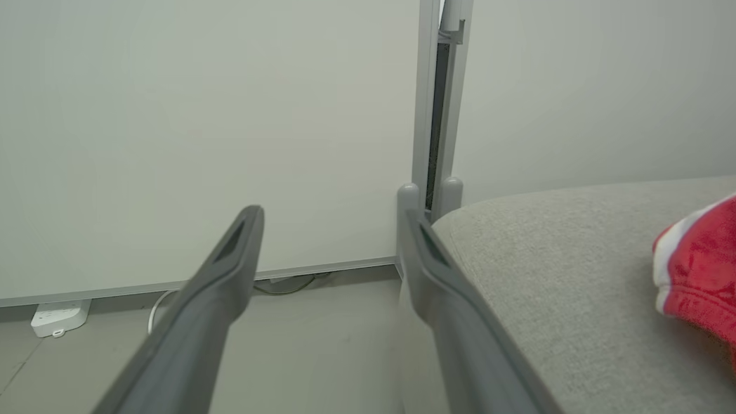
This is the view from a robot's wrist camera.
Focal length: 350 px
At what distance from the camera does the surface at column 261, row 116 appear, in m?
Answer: 0.51 m
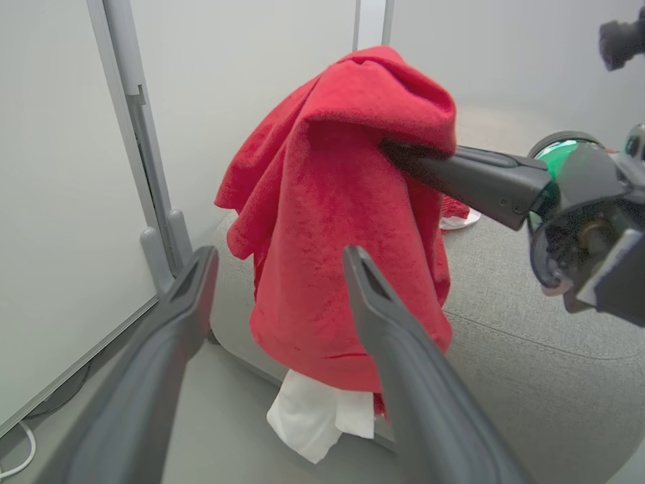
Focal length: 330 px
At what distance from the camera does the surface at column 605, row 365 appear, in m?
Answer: 0.31 m
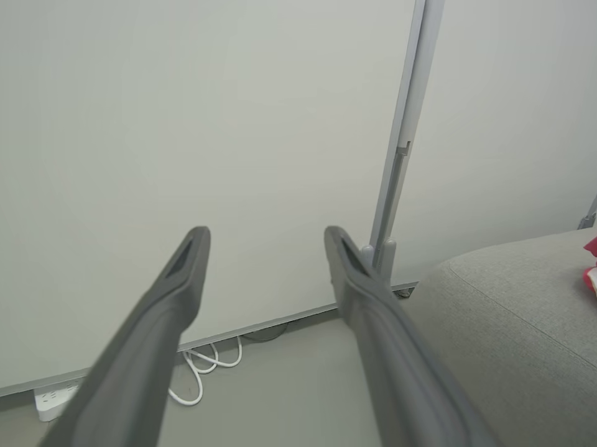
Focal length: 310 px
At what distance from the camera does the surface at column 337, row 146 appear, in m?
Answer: 0.63 m
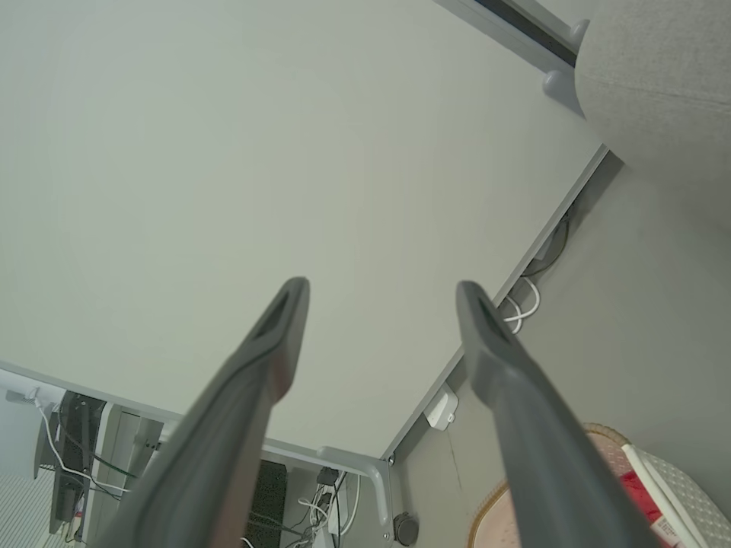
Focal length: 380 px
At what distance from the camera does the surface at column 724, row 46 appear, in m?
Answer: 0.19 m
